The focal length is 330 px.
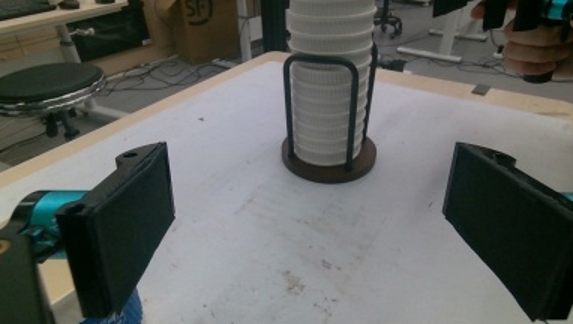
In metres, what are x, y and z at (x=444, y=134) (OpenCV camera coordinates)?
(0.201, -0.036, 0.416)

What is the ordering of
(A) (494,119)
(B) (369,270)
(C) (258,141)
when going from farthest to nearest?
(A) (494,119)
(C) (258,141)
(B) (369,270)

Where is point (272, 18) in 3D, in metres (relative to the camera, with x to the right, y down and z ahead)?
(-0.062, -0.619, 1.386)

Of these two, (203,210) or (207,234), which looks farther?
(203,210)

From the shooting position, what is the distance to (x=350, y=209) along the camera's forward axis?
0.309m

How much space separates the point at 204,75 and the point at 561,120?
223.3 centimetres

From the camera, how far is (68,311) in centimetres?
14.5

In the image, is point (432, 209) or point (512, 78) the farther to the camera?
point (512, 78)

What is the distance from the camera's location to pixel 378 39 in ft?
9.896

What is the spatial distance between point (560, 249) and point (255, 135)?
0.376 m

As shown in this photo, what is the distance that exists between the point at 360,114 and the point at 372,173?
0.068 metres

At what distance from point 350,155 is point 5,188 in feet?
1.233

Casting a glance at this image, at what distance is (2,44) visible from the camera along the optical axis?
5.495ft

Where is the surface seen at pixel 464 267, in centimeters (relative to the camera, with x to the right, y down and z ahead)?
(13.6, 8.1, 25.4)

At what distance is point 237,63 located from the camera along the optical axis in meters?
2.494

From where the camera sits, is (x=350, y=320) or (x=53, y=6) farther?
(x=53, y=6)

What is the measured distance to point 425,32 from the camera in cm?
316.0

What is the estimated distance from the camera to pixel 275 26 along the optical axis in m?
1.400

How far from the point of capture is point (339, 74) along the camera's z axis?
286 millimetres

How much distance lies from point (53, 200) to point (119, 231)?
0.015 metres

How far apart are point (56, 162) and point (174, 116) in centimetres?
16.1

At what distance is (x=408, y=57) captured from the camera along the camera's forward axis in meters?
2.588

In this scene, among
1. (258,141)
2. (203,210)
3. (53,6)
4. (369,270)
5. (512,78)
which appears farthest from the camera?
(512,78)
